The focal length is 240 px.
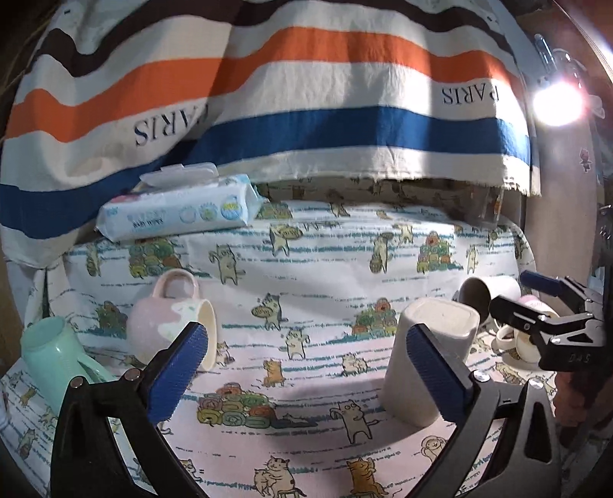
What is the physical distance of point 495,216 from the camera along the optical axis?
13.04 inches

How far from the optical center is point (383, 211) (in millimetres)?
392

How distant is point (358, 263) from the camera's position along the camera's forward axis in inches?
11.90

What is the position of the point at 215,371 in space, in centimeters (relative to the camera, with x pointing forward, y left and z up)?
(23.6, 10.4, -13.4)

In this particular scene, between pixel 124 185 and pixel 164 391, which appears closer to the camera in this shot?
pixel 164 391

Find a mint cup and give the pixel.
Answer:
(54,360)

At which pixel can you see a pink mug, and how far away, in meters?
(169, 318), 0.204 meters

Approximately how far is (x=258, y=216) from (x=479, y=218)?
1.306 ft

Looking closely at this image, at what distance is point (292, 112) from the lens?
0.948 feet

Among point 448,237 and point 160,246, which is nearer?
point 160,246

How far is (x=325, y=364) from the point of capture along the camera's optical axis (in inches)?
10.15

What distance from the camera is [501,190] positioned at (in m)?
0.312

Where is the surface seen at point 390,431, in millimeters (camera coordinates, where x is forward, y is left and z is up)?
(156, -76, -157)

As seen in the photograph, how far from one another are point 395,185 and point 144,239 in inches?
18.42

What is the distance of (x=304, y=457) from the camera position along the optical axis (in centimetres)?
13.7

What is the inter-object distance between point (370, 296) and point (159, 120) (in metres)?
0.372

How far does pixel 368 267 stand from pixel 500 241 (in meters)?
0.325

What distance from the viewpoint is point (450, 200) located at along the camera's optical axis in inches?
19.01

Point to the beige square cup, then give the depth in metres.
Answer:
(407, 377), 0.160 metres

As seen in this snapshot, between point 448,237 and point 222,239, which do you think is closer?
point 222,239

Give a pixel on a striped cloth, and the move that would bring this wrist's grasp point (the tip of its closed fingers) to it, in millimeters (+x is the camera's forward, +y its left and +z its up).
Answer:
[307,95], offset (148, -3, 262)
